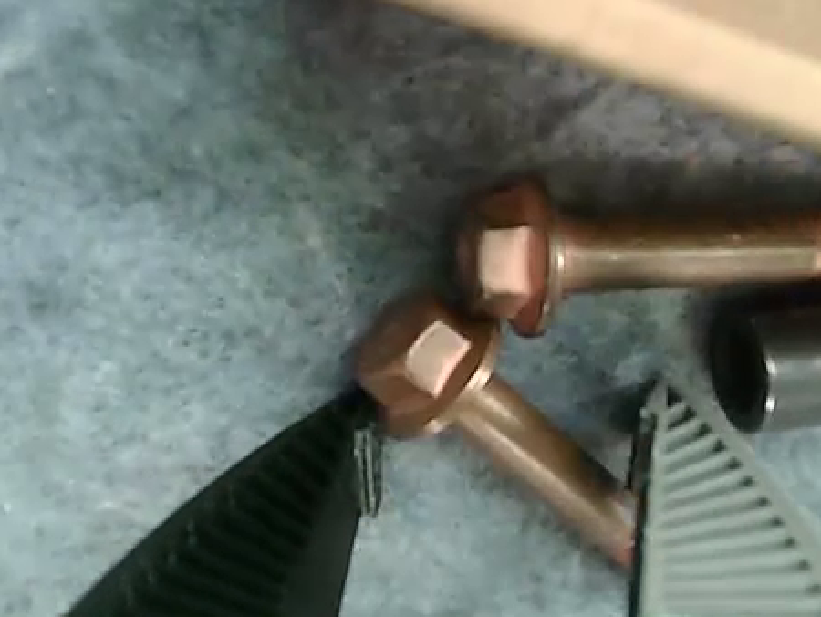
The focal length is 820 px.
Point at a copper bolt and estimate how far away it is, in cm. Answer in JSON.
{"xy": [424, 360], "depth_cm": 10.9}
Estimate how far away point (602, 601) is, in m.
0.135
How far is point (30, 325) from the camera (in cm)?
11.2
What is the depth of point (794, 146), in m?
0.116
